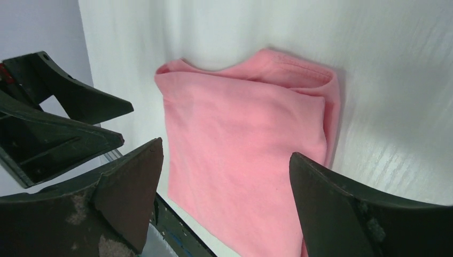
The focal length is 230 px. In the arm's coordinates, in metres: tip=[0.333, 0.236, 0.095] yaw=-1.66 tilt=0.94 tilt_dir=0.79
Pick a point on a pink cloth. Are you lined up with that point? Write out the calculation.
Pink cloth: pixel (252, 112)
Where the gripper would land if lowered straight down: (283, 130)
Gap right in the picture ≈ -0.033 m
Gap up in the picture ≈ 0.009 m
Picture right, in the arm's axes = (cos(yaw), sin(yaw)) = (cos(-1.66), sin(-1.66)) = (-0.089, -0.996)
Picture up, in the arm's axes = (-sin(yaw), cos(yaw)) = (0.996, -0.089)
Move = gap right × picture right + gap up × picture up = -0.033 × (-0.089, -0.996) + 0.009 × (0.996, -0.089) = (0.012, 0.032) m
Goal = tip + move = (0.333, 0.236) + (0.012, 0.032) = (0.345, 0.268) m
Length of the move = √(0.012² + 0.032²) = 0.034 m
Lined up (within 0.02 m)? 0.034 ≥ 0.02, so no
